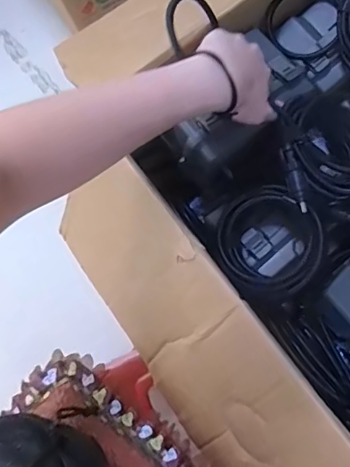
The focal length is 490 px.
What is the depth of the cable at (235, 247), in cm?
51.0
